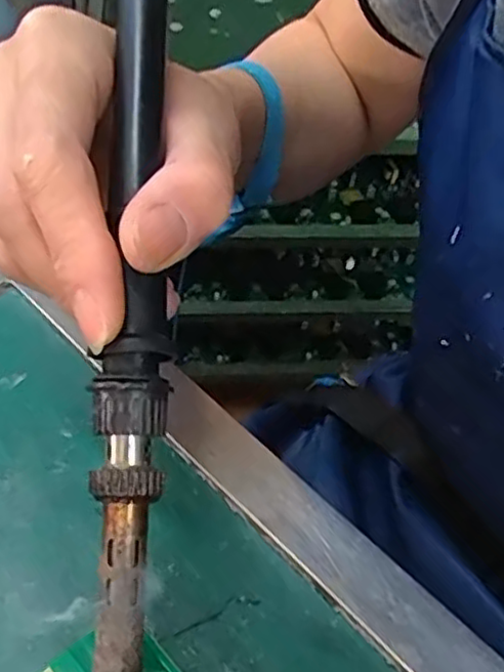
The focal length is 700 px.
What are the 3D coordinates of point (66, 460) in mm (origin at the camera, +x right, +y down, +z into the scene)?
(-67, 45, 242)

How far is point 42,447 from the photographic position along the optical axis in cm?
24.6

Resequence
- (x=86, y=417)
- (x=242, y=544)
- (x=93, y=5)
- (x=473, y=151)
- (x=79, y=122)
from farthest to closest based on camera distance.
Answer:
(x=93, y=5) → (x=86, y=417) → (x=242, y=544) → (x=473, y=151) → (x=79, y=122)

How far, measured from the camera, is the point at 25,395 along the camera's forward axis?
26.1 centimetres

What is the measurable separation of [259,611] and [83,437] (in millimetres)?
88

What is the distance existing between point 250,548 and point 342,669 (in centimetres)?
4.6

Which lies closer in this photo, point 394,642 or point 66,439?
point 394,642

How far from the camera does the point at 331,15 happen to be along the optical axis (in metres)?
0.396

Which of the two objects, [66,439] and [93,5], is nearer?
[66,439]

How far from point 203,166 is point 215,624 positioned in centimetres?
13.5

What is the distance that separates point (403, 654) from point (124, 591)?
0.091 m

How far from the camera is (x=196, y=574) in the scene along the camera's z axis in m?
0.219

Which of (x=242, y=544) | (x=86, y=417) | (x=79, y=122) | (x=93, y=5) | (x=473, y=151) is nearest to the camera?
(x=79, y=122)

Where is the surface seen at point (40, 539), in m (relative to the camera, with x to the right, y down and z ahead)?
(-0.070, 0.068, 0.221)

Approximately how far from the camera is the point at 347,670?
204mm

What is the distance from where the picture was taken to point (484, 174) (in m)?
0.193

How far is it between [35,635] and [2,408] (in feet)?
0.299

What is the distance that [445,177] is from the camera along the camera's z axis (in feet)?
0.755

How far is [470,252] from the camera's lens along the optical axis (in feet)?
0.678

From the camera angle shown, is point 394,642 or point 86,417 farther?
point 86,417

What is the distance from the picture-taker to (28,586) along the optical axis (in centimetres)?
20.9

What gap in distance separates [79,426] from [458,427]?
0.481ft

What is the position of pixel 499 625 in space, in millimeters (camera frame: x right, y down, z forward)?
(102, 121, 294)
